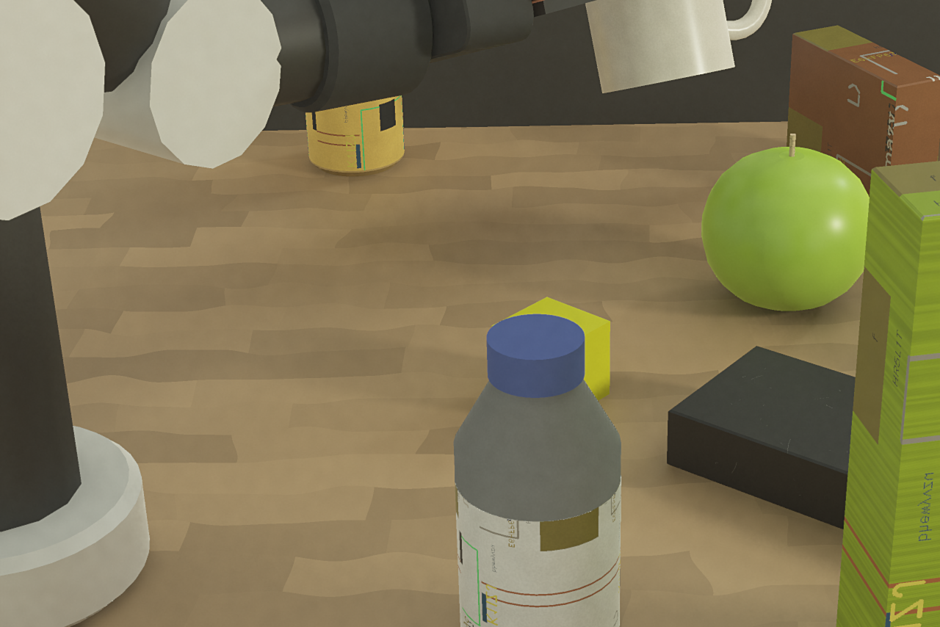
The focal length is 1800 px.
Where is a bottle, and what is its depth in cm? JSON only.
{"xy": [537, 486], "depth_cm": 54.4}
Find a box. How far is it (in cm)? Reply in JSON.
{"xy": [861, 102], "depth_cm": 90.5}
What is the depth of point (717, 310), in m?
0.831
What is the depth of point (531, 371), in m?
0.539
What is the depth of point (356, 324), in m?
0.829
